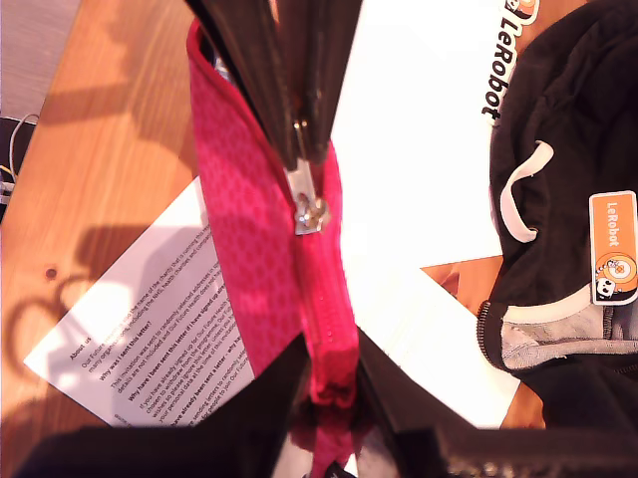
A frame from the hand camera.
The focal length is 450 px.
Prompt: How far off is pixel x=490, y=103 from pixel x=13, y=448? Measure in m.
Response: 0.437

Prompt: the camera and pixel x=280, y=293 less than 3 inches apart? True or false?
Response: False.

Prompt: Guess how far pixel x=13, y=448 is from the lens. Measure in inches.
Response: 9.8

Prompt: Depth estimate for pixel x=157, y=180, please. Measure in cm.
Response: 30.2

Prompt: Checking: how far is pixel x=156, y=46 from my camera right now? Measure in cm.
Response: 31.8

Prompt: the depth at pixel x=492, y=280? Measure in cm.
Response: 38.0

